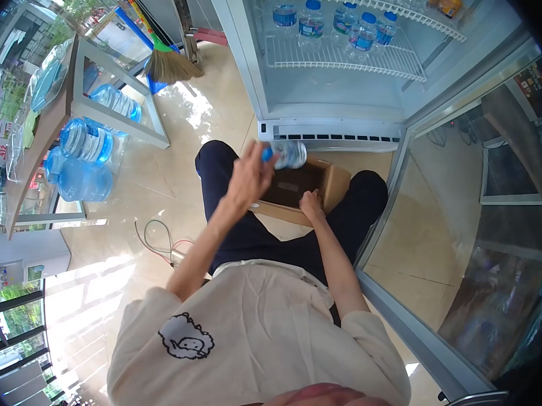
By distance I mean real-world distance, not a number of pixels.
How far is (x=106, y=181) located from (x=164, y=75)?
0.789 m

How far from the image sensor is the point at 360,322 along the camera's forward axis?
287 millimetres

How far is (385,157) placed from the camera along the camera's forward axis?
1118 millimetres

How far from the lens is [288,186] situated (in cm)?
102.5

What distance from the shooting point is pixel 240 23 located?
252 millimetres

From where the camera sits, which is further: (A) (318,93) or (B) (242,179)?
(A) (318,93)

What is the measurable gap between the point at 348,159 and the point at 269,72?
579mm

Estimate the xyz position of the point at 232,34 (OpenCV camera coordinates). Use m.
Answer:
(-0.062, -0.302, 0.275)

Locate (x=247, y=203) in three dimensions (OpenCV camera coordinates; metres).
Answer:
(-0.045, 0.001, 0.402)

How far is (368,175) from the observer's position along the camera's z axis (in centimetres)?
100.7

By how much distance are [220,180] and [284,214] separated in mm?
219

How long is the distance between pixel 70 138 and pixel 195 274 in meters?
1.293

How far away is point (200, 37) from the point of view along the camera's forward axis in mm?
751

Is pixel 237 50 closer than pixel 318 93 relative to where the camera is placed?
Yes

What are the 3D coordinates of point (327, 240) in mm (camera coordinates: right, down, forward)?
(142, 92, 499)

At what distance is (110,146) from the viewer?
1.075 metres

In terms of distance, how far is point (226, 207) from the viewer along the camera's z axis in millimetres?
404

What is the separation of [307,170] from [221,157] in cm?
56.9

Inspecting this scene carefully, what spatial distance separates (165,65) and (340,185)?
4.141ft

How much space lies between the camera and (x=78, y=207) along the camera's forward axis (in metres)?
1.072
